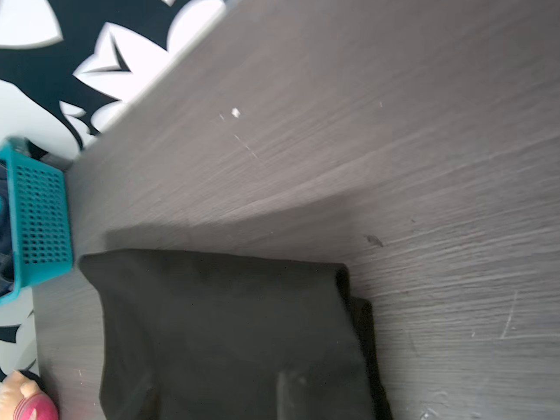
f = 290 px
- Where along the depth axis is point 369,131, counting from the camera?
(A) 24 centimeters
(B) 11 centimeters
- A
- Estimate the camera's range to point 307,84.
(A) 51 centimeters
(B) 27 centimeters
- B
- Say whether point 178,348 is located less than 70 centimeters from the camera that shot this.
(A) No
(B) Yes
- B
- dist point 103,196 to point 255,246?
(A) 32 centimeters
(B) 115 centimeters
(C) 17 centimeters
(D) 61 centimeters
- A
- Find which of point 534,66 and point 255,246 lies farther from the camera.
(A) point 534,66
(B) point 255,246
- B
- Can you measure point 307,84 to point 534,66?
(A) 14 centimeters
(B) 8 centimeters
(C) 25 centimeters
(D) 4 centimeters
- A
